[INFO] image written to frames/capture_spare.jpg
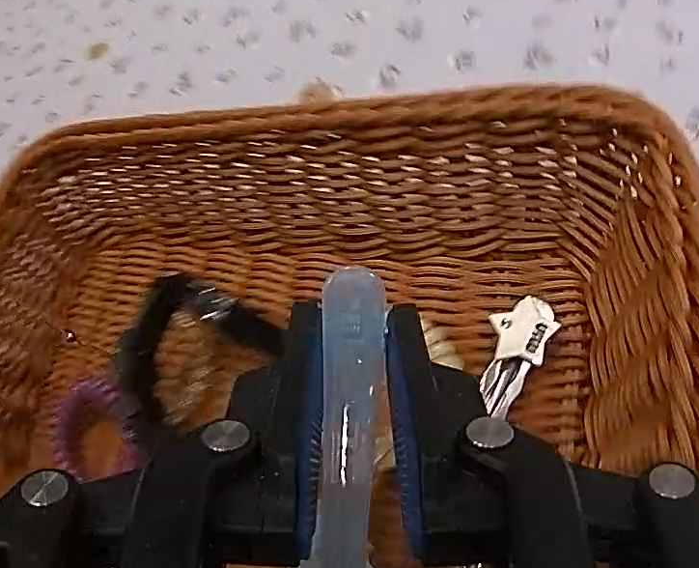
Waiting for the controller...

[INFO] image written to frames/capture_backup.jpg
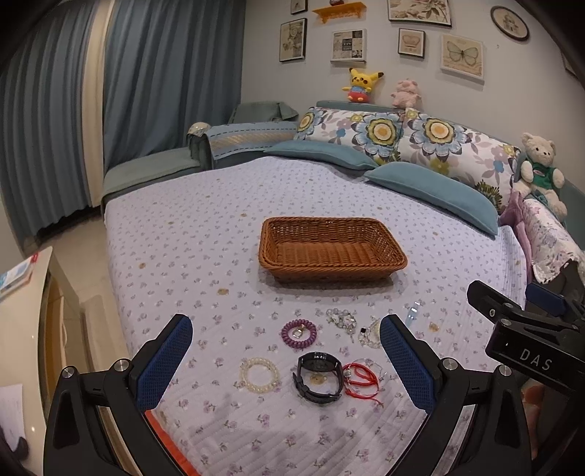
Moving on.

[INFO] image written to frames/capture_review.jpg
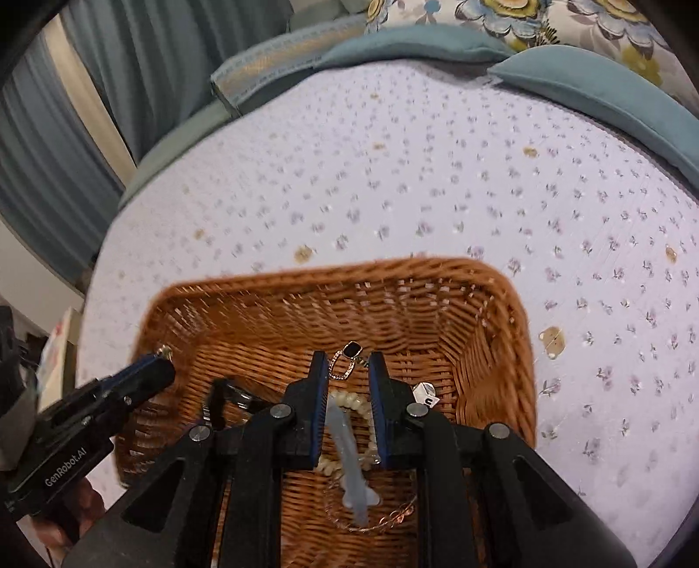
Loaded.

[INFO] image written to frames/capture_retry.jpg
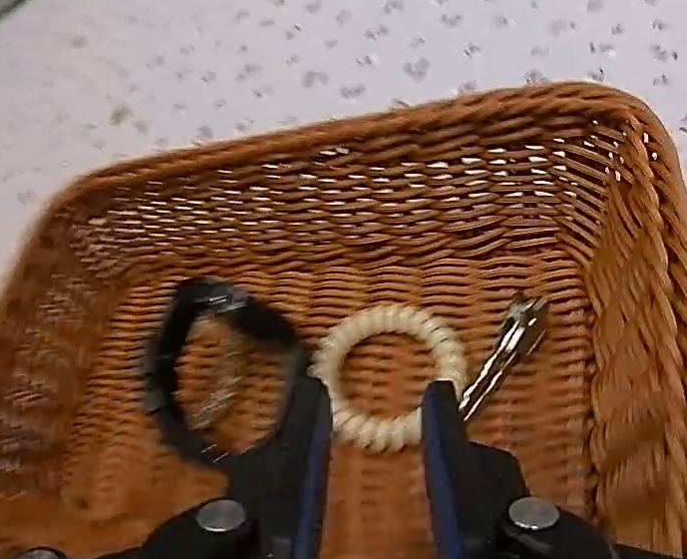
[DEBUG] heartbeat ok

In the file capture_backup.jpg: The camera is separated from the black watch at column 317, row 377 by 26.9 centimetres.
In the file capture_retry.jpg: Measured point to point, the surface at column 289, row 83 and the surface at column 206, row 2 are 20.8 centimetres apart.
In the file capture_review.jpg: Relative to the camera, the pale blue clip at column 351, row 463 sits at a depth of 11.7 centimetres.
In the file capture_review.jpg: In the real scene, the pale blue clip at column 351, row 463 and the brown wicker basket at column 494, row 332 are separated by 9.7 centimetres, point to point.
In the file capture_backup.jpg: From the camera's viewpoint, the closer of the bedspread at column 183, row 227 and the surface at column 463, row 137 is the bedspread at column 183, row 227.
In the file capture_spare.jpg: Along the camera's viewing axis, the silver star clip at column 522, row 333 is 18.8 centimetres out.
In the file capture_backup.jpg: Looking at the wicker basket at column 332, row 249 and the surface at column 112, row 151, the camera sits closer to the wicker basket at column 332, row 249.
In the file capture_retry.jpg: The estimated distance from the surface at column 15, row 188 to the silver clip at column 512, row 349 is 42.2 centimetres.
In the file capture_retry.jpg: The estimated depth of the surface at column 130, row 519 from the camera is 22.6 centimetres.
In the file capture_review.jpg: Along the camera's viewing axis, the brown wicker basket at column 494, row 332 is 11.7 centimetres out.
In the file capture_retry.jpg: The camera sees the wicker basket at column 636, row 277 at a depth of 16.8 centimetres.
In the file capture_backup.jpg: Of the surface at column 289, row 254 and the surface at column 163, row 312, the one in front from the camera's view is the surface at column 163, row 312.
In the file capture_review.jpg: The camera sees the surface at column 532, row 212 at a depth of 21.7 centimetres.
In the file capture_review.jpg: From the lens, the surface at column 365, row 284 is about 14.9 centimetres away.
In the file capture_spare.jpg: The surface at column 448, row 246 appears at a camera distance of 22.0 centimetres.
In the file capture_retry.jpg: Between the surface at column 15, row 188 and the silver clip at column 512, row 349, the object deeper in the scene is the surface at column 15, row 188.
